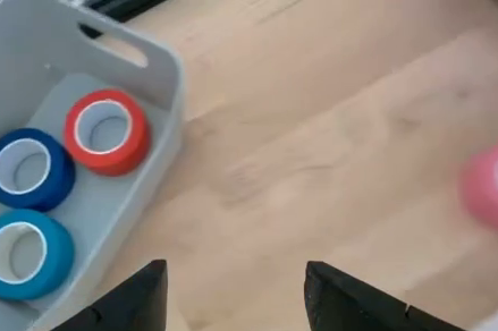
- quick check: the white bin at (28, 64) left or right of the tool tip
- Left.
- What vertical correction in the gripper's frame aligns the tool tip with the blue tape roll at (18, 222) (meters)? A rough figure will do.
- 0.04 meters down.
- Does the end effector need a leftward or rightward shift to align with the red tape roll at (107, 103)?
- Left.
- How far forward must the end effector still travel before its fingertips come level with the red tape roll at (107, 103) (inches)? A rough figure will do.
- 7 inches.
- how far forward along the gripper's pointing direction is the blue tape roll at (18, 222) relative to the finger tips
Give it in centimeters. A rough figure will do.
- 14 centimeters.
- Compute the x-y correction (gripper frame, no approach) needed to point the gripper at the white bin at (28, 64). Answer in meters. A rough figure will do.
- 0.14 meters left, 0.06 meters up.
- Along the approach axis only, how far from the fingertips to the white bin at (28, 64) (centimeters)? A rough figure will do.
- 20 centimeters.
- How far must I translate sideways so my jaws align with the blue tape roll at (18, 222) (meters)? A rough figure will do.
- 0.14 meters left.
